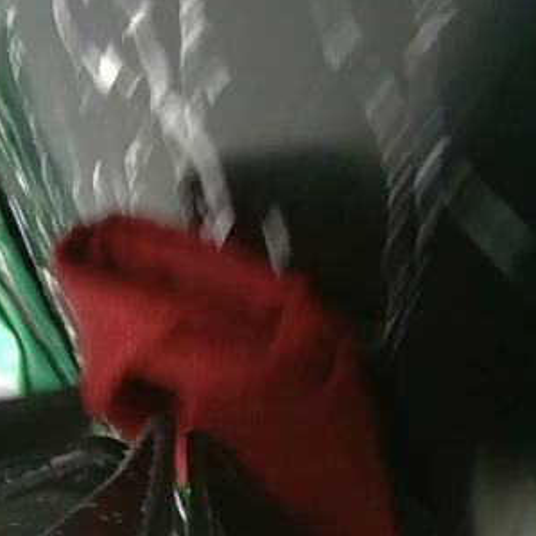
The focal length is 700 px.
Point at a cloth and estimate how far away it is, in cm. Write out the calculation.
Position in the image: (192, 330)
Edges: (211, 435), (303, 279)
Span in pixels = sqrt((303 - 211)**2 + (435 - 279)**2) = 181 px
Actual span ~ 3.0 cm
Depth = focal length * actual span / span in pixels = 700 * 3.0 / 181 = 11.6 cm
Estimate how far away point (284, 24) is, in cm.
8.8
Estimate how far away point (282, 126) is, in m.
0.10
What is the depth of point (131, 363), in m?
0.13
